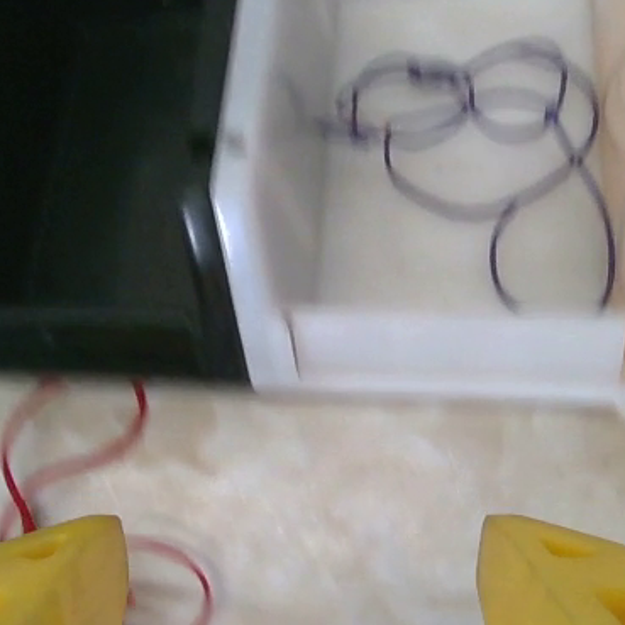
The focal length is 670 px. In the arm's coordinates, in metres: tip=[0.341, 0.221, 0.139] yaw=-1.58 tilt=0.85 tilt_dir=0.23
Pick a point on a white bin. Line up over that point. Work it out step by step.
White bin: pixel (434, 344)
Going straight down, the gripper lands at: (406, 548)
Offset right in the image ≈ 0.016 m
Offset up in the image ≈ 0.053 m
Image right, in the arm's axes = (cos(yaw), sin(yaw)) = (cos(-1.58), sin(-1.58)) = (-0.009, -1.000)
Image up, in the arm's axes = (-sin(yaw), cos(yaw)) = (1.000, -0.009)
Move = offset right × image right + offset up × image up = 0.016 × (-0.009, -1.000) + 0.053 × (1.000, -0.009) = (0.053, -0.016) m
New position = tip + move = (0.341, 0.221) + (0.053, -0.016) = (0.394, 0.205) m
Length of the move = √(0.053² + (-0.016)²) = 0.055 m
Lined up already (within 0.02 m)? 0.055 ≥ 0.02, so no
